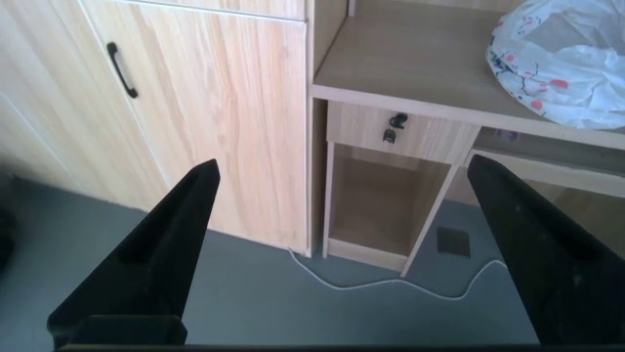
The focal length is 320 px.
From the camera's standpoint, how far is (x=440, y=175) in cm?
77.6

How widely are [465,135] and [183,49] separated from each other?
0.566 m

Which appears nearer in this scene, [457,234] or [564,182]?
[564,182]

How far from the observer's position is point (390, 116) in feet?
2.032

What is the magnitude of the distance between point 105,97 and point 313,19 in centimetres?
56.8

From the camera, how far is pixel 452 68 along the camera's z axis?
649mm

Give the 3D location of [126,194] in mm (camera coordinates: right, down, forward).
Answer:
(-640, 41, 1125)

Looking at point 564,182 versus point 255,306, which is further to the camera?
point 255,306

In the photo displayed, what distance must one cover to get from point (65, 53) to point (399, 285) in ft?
3.602

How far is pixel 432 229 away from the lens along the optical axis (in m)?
1.182

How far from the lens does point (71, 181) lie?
46.72 inches

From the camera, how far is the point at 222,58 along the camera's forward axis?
61.4cm

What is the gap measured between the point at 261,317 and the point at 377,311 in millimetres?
361

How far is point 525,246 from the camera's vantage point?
0.318 ft

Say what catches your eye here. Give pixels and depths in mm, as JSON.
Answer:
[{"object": "grey floor", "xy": [293, 313], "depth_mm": 1008}, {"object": "open white shopping bag", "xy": [571, 59], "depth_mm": 514}]

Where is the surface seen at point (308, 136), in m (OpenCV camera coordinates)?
(-0.006, -0.098, 0.698)

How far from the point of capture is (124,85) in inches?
27.85

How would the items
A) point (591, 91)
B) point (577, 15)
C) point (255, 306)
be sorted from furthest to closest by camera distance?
point (255, 306) → point (577, 15) → point (591, 91)
